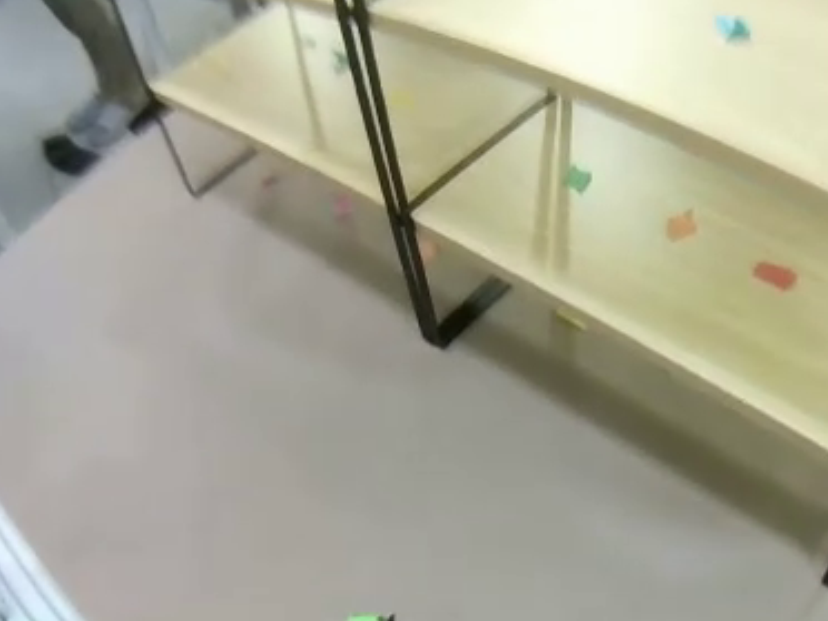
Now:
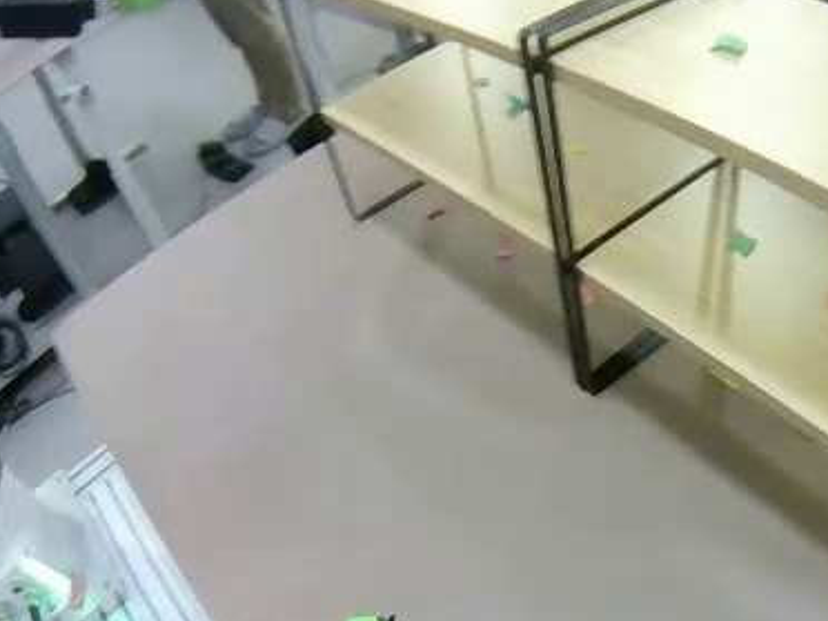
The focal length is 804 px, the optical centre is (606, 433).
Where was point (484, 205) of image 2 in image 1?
[315, 166]
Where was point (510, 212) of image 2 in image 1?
[342, 170]
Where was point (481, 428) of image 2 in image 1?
[333, 394]
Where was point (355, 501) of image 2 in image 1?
[214, 484]
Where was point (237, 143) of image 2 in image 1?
[81, 134]
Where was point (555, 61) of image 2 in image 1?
[372, 7]
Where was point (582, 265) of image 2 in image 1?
[416, 216]
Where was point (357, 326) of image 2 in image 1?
[201, 304]
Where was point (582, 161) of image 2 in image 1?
[411, 112]
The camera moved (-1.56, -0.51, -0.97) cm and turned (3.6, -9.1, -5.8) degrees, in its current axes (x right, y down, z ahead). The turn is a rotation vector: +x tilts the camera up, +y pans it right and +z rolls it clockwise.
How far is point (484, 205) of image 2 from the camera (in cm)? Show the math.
Match in image 1: (315, 166)
Lens distortion: too large to triangulate
Depth ≈ 67.0 cm
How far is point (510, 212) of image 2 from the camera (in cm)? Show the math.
Match in image 1: (342, 170)
Lens distortion: too large to triangulate
Depth ≈ 66.2 cm
